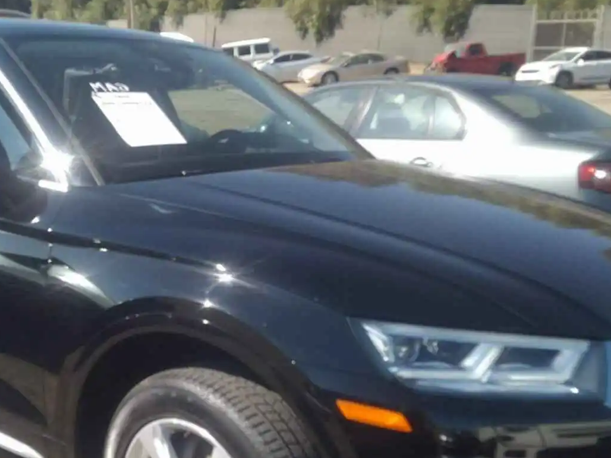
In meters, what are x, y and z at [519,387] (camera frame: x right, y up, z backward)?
(0.48, -0.36, -2.22)

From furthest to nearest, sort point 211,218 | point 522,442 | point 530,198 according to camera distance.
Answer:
point 530,198 > point 211,218 > point 522,442

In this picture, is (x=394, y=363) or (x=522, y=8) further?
(x=522, y=8)

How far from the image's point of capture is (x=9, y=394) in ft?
9.72

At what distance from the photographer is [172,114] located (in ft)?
11.2

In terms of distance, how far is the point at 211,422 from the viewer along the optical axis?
2.38 m

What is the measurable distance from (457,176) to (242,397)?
1.68 metres

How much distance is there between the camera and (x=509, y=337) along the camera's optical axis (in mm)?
2265

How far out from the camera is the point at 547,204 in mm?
3360

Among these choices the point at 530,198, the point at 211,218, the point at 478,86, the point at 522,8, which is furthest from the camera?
the point at 522,8

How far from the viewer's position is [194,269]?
8.14 ft

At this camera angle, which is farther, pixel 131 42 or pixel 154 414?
pixel 131 42

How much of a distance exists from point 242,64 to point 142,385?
2184mm

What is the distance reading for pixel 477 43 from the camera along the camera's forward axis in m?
39.2

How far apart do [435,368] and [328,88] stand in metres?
5.55

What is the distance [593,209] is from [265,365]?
1688mm

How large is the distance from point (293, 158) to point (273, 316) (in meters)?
1.33

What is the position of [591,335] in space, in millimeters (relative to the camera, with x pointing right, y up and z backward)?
(670, -254, -2329)

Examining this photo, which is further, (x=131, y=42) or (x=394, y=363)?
(x=131, y=42)

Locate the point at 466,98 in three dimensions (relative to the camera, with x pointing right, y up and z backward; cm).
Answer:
(108, 88, -672)

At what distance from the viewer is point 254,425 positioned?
7.56 feet

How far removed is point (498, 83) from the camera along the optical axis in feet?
23.1

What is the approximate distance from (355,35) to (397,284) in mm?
49914
